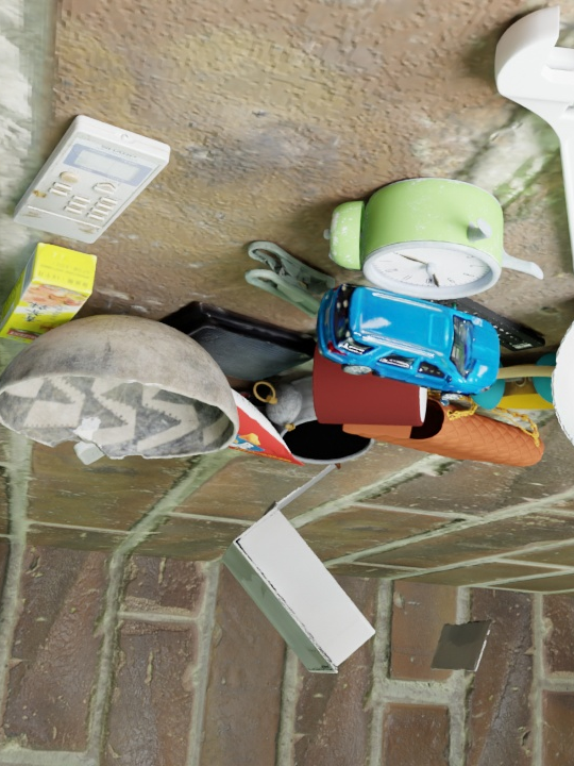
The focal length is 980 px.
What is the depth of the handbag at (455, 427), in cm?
89.7
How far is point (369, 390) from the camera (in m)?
0.753
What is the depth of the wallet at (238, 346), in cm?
79.4
